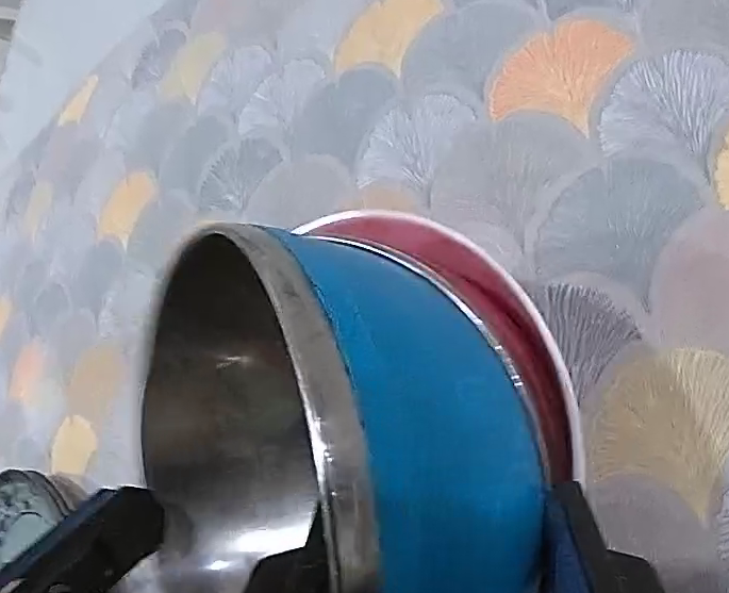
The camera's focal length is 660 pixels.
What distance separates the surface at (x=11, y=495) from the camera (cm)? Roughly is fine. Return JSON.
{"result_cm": 36}
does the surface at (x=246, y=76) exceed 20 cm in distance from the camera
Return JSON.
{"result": true}
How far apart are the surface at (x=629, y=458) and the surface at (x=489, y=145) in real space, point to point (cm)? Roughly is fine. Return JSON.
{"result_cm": 12}
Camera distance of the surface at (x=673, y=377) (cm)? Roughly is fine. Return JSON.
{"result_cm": 17}
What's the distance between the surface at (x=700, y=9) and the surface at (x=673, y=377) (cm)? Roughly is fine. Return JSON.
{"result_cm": 13}
